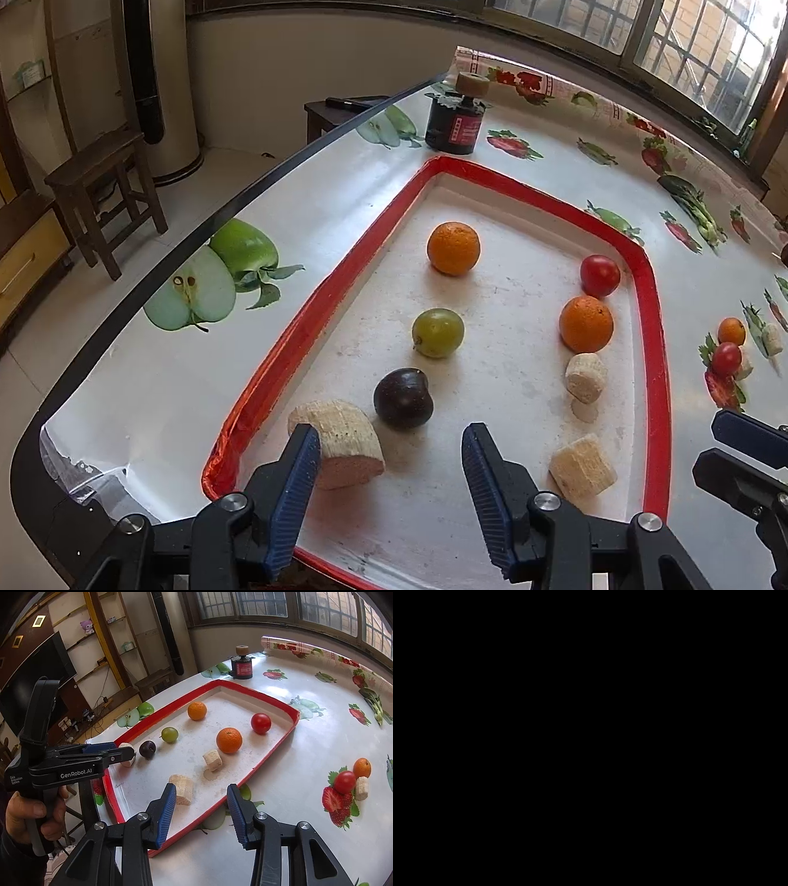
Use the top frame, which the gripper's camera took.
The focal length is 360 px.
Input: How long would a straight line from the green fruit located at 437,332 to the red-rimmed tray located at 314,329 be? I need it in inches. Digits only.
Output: 2.4
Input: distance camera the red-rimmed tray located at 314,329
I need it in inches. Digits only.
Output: 7.0
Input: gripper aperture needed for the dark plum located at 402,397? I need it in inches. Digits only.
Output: 1.0
